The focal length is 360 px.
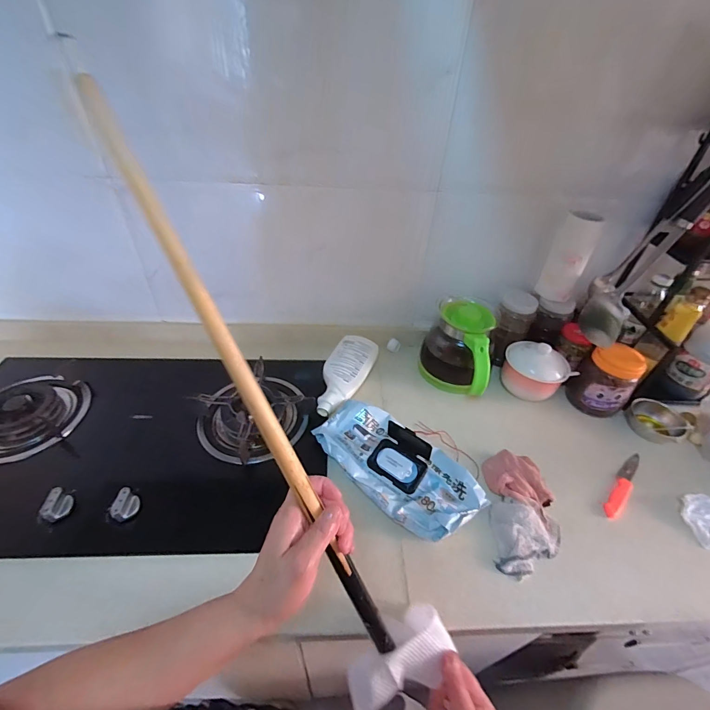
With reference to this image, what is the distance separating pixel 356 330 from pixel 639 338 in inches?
24.59

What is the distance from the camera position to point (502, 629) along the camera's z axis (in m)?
0.487

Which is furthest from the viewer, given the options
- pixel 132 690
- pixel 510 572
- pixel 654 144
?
pixel 654 144

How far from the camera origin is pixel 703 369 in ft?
2.474

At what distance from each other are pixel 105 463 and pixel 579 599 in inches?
32.53

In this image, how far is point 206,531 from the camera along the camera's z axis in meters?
0.791

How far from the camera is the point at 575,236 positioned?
2.346 feet

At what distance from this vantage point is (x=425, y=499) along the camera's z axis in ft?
1.906

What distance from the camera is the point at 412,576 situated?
1.731 feet

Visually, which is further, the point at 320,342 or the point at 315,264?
the point at 320,342

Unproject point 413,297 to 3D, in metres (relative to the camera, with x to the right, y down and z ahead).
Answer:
(0.138, -0.135, 0.851)

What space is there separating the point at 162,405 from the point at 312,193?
54.2 centimetres

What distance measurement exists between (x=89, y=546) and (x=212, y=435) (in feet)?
0.930

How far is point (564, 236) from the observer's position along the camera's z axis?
72.8 cm

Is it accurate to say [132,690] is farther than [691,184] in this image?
No

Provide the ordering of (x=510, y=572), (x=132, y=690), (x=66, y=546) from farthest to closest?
(x=66, y=546), (x=510, y=572), (x=132, y=690)

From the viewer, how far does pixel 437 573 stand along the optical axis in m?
0.534

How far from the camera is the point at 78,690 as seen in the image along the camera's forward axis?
0.271 m

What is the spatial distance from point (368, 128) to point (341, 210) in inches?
6.02

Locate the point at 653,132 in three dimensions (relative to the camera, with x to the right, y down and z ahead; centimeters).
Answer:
(58.3, -43.5, 70.8)

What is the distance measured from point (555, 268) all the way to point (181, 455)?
890mm

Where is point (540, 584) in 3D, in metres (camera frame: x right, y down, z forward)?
(0.266, 0.330, 0.520)
